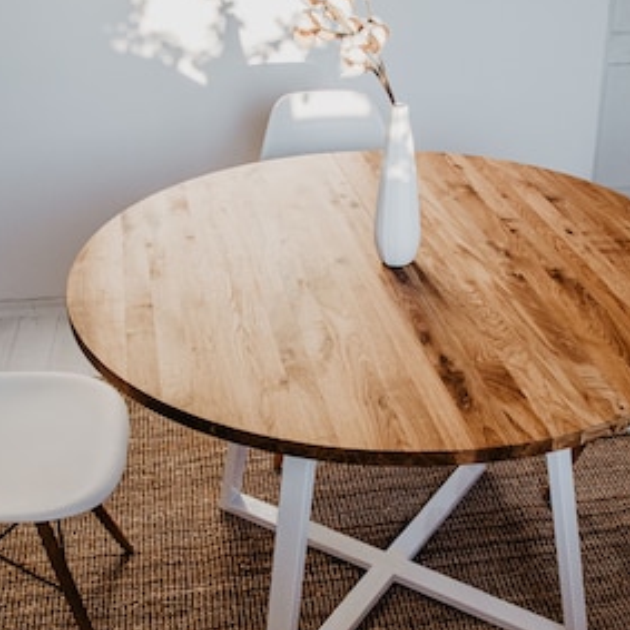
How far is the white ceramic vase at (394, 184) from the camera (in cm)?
185.4
